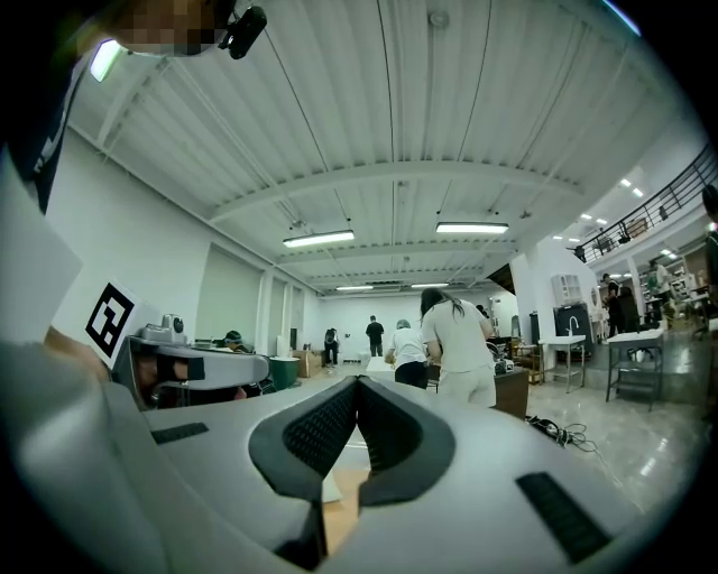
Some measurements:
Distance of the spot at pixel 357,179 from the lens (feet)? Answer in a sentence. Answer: The camera is 5.1ft from the spot at pixel 357,179.
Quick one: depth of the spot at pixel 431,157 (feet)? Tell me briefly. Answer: Maybe 4.7ft.
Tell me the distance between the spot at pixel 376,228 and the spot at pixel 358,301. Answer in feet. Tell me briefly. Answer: Straight line: 8.5ft.
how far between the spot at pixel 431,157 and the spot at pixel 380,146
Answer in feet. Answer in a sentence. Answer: It comes to 1.8ft.
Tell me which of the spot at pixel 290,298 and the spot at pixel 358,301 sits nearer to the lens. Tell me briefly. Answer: The spot at pixel 290,298, I think.
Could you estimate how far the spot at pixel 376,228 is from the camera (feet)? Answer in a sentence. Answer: Its depth is about 9.1ft.
